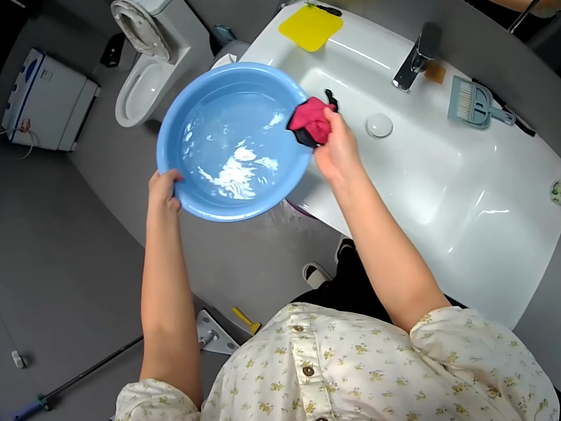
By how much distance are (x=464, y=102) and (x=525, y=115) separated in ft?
0.64

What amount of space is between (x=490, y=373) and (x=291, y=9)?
0.82 meters

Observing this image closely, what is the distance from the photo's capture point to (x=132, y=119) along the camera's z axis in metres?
1.21

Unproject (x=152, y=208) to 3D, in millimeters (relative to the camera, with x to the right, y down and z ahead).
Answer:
(-232, -2, 427)

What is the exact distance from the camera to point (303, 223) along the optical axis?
1392mm

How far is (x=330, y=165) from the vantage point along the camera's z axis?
386 millimetres

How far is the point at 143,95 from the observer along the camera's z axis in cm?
121.8

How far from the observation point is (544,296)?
1.286 feet

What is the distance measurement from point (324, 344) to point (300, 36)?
662 mm

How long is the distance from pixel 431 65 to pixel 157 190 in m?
0.67

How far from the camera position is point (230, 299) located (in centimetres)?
153.5

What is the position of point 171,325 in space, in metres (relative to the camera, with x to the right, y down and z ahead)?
(-0.163, 0.164, 0.325)

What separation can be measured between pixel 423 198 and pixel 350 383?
54.8cm

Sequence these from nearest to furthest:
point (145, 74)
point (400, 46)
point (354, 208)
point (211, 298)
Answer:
point (354, 208) → point (400, 46) → point (145, 74) → point (211, 298)

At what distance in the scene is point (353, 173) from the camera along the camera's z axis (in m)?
0.36

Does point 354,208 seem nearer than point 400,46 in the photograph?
Yes

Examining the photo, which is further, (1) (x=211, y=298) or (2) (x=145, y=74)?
(1) (x=211, y=298)

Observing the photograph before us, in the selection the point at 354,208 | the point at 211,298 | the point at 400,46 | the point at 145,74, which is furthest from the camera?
the point at 211,298

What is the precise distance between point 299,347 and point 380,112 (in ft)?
2.06

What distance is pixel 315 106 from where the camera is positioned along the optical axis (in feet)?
1.29

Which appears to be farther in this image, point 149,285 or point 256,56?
point 256,56

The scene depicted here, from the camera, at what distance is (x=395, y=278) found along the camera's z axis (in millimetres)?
314

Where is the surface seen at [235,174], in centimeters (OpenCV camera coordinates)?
(-9.7, -7.5, 54.2)
